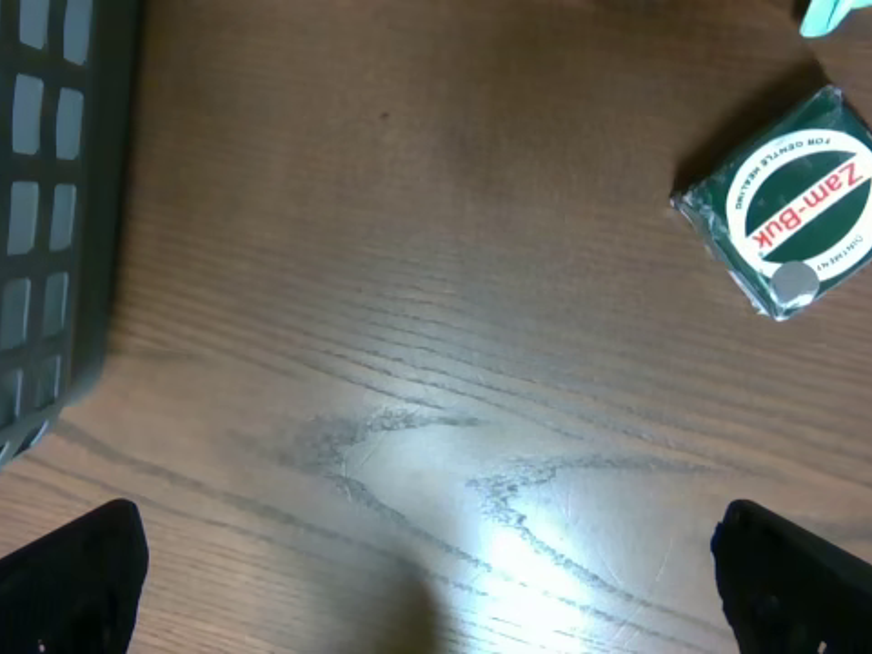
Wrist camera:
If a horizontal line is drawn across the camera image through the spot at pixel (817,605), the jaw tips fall above it.
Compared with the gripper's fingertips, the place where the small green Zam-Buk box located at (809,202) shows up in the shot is higher.
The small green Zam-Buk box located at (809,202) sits 20.2 cm from the gripper's fingertips.
